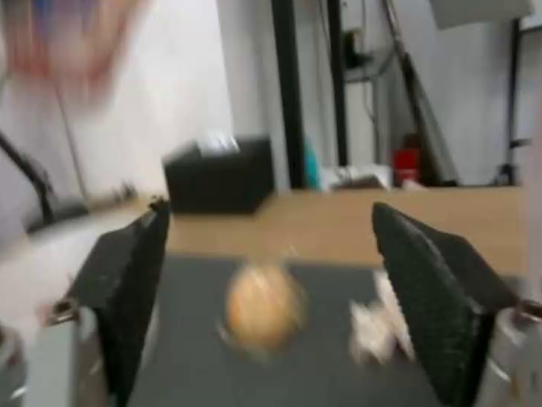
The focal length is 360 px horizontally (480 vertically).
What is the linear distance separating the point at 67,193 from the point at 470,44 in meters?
2.488

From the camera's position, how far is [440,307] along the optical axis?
3.84 inches

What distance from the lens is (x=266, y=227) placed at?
0.656 meters

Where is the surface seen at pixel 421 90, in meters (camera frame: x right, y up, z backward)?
(1.031, 0.583, -2.578)

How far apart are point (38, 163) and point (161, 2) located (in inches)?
22.68

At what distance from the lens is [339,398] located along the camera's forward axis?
0.338 metres

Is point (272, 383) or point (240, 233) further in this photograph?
point (240, 233)

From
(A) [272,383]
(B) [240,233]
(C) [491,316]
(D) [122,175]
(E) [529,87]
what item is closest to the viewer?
(C) [491,316]

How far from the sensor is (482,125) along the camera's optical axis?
256.1 cm

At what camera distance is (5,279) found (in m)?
0.433

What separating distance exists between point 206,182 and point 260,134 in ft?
0.785

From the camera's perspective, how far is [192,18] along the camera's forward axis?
761mm

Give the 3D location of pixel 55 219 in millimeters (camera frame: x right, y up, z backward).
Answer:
(-510, -27, -812)

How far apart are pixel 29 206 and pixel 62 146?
0.853 ft

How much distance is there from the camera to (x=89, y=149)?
997 millimetres

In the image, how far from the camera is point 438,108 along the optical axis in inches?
103.62

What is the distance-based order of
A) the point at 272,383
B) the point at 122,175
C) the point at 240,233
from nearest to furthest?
the point at 272,383, the point at 240,233, the point at 122,175

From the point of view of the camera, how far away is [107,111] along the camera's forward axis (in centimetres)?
92.8

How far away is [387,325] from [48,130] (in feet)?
3.298

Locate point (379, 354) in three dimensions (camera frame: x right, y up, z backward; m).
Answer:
(0.104, -0.110, -0.350)

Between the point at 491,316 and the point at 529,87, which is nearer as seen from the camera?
the point at 491,316

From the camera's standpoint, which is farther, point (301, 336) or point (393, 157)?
point (393, 157)

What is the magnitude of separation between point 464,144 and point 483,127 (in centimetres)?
13.2
